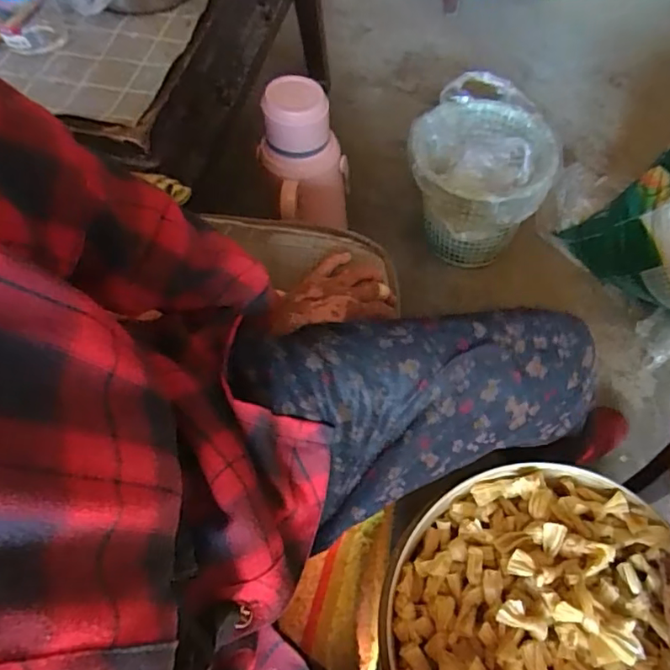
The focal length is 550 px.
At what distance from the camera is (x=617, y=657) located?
1.376 feet

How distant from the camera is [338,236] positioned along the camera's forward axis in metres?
0.660

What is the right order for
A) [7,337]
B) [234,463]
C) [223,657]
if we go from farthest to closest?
[234,463] → [223,657] → [7,337]

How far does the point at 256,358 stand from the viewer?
43.7 cm

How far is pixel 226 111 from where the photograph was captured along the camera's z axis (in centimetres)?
88.9

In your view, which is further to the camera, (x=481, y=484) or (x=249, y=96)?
(x=249, y=96)

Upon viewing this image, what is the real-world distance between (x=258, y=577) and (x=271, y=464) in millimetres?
83

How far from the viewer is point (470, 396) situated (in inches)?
16.94

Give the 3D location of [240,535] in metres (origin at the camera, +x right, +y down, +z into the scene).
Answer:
(-0.056, 0.125, 0.344)

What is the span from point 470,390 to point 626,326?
72.9cm

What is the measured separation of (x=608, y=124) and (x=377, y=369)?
120.7 centimetres

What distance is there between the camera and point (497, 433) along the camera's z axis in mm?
452

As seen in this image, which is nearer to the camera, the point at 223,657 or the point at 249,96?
the point at 223,657

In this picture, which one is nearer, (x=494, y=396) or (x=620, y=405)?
(x=494, y=396)

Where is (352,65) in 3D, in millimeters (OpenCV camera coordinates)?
(57, -735, 1531)

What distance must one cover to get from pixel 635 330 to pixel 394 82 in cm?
90.0

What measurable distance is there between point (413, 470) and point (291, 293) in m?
0.229

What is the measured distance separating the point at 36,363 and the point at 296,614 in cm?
33.0

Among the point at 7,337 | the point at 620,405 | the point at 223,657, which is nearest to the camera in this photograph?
the point at 7,337

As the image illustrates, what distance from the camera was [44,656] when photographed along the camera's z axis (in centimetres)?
20.2

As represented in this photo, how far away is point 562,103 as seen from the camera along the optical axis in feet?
4.569

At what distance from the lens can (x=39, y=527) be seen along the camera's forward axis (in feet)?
0.713

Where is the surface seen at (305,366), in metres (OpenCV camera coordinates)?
(-0.021, 0.026, 0.435)
